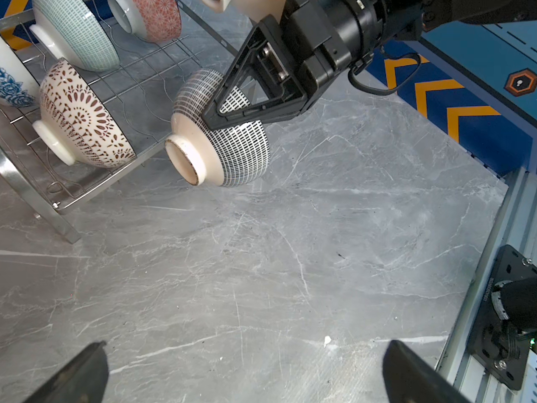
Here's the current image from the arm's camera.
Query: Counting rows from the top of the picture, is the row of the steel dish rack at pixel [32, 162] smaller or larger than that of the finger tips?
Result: smaller
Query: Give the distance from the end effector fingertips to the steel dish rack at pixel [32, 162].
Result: 39cm
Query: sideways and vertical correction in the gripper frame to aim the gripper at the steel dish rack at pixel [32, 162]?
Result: 27cm left, 4cm down
